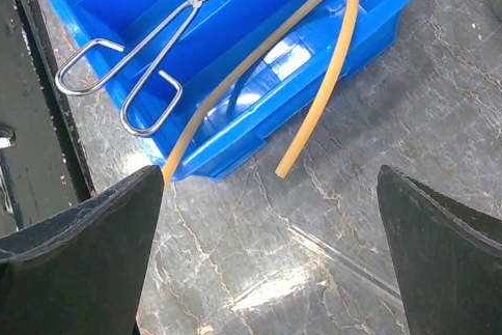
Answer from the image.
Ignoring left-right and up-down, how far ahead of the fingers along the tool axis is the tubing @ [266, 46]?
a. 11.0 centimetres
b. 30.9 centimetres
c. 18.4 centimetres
c. 18.4 centimetres
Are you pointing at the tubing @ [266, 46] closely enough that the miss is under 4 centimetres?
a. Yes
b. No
b. No
